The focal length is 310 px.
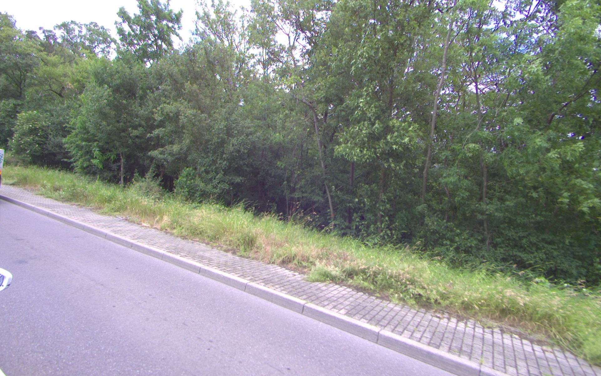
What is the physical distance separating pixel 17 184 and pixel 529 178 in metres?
18.9

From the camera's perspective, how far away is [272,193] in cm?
1705

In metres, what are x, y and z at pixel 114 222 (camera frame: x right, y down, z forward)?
(-4.88, 0.65, 8.03)

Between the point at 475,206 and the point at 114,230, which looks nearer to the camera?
the point at 114,230

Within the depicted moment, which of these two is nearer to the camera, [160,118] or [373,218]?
[373,218]

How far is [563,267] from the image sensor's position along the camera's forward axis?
816 centimetres

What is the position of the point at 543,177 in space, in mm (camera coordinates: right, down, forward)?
(7081, -543, 9052)

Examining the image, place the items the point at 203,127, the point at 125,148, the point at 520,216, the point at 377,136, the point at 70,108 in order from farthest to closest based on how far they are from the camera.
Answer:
the point at 70,108
the point at 125,148
the point at 203,127
the point at 377,136
the point at 520,216

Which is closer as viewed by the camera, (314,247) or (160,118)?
(314,247)

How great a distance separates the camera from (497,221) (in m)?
10.2

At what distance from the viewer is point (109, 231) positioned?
6.86m

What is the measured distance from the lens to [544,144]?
254 inches

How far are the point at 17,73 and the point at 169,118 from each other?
785 inches

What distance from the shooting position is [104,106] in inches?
631

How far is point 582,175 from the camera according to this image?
7.90m

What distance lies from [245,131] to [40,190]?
8.56 m

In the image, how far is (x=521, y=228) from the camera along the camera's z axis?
28.1ft

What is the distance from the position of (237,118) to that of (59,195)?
23.8ft

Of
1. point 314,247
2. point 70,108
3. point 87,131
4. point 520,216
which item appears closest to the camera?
point 314,247

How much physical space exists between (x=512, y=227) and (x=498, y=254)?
2.89ft

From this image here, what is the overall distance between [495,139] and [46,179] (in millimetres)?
16139

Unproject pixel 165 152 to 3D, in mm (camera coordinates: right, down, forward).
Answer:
(-7706, -2396, 17502)

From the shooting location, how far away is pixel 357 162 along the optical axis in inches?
398
